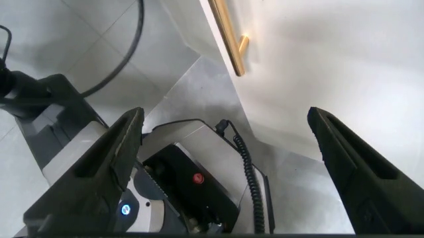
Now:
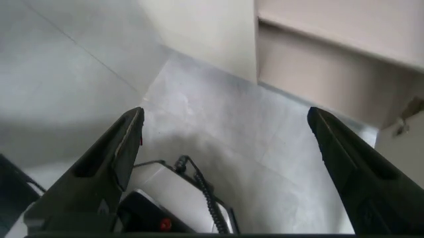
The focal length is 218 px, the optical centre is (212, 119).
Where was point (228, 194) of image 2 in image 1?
[265, 162]
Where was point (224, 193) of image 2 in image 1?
[261, 161]
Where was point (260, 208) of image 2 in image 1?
[296, 183]
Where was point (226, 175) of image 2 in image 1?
[266, 144]
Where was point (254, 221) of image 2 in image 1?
[287, 194]
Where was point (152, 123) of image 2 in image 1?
[200, 82]
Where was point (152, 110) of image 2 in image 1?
[201, 68]
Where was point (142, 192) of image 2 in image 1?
[180, 145]
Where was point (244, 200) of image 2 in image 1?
[280, 172]
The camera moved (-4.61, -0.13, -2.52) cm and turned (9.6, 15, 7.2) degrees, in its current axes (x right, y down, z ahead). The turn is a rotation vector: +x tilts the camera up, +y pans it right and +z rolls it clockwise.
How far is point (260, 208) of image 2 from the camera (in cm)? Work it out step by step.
In image 1: (296, 183)
Lens distortion: small
With the camera's turn undone = (296, 183) rotated by (-9.6, -15, -7.2) degrees = (248, 211)
Disparity in x = 248 - 260 = -12 px
Pixels from centre = 248 - 212 = 36 px
Depth = (focal length * move right - pixels from centre * move ahead) / disparity = (218 * (-4.61) - 36 * (-2.52)) / (-12) = (-1004.98 - (-90.72)) / (-12) = -914.26 / (-12) = 76.2 cm
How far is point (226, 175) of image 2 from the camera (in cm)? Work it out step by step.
In image 1: (266, 144)
Lens distortion: small
With the camera's turn undone = (266, 144) rotated by (-9.6, -15, -7.2) degrees = (214, 177)
Disparity in x = 214 - 226 = -12 px
Pixels from centre = 214 - 212 = 2 px
Depth = (focal length * move right - pixels from centre * move ahead) / disparity = (218 * (-4.61) - 2 * (-2.52)) / (-12) = (-1004.98 - (-5.04)) / (-12) = -999.94 / (-12) = 83.3 cm
